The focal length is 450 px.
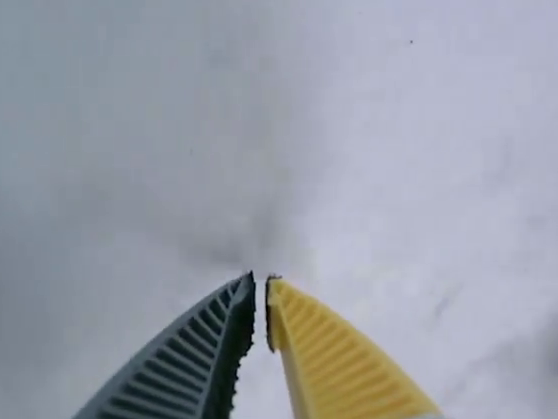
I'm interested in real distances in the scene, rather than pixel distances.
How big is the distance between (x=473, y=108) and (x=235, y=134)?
70 millimetres

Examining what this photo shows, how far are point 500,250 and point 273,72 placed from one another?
89 millimetres

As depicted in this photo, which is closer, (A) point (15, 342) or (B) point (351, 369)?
(B) point (351, 369)

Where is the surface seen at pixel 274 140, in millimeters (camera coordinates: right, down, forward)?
(-1, -20, 133)

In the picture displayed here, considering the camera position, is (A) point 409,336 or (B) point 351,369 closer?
(B) point 351,369

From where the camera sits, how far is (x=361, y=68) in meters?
0.13

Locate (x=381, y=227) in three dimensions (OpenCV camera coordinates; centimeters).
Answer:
(3.2, 0.6, 13.9)

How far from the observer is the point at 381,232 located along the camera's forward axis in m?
0.14

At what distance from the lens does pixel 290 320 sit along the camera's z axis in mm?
113

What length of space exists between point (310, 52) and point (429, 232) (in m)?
0.07

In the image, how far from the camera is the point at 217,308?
0.11m

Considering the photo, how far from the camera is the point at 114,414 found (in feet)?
0.27

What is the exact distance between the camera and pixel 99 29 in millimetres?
126

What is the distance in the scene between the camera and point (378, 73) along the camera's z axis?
0.13 meters

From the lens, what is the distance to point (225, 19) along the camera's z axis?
127 millimetres

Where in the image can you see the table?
(371, 127)

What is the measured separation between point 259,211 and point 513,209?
7.8 centimetres
